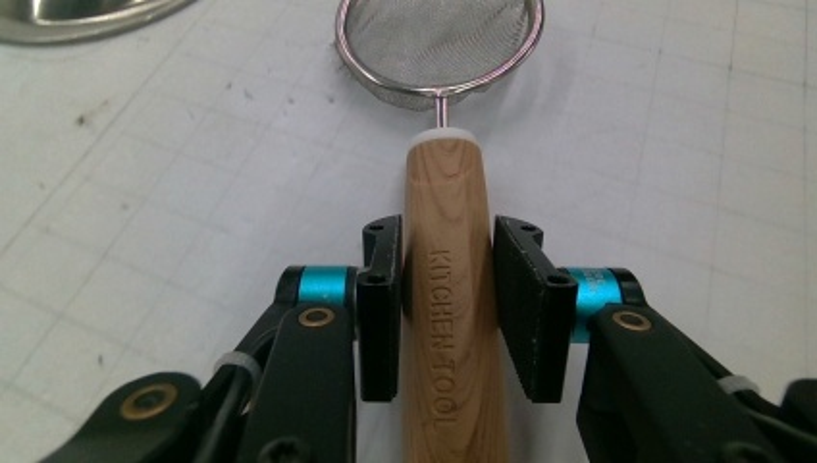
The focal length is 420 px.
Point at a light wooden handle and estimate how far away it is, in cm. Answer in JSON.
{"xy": [451, 373], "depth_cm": 8.2}
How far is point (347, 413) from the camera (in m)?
0.049
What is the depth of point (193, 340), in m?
0.114
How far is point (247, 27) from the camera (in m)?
0.168
